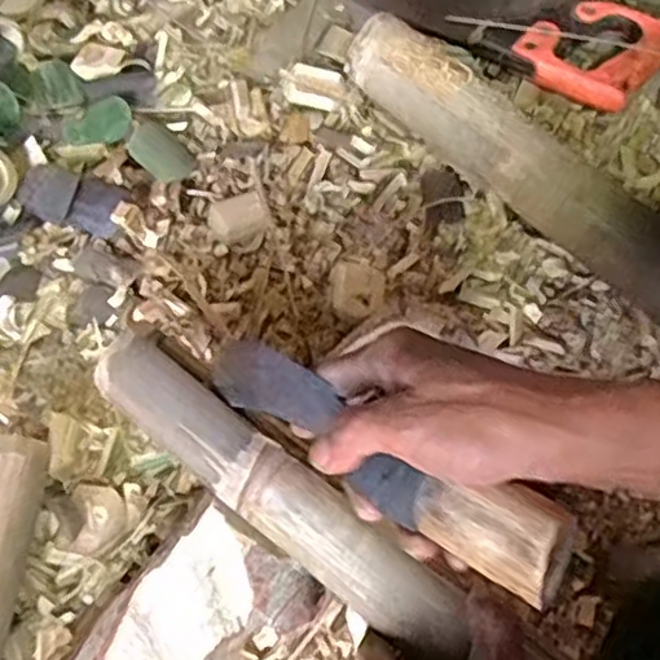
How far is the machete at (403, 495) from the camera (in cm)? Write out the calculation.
Edge pixels: (214, 357), (566, 569)
True size ≈ 20.8 cm
Size in pixels = √((566 − 214)² + (569 − 357)²) = 411 px
Focal length ≈ 800 px
Distance from the camera = focal length × true size / size in pixels = 800 × 20.8 / 411 = 40.5 cm
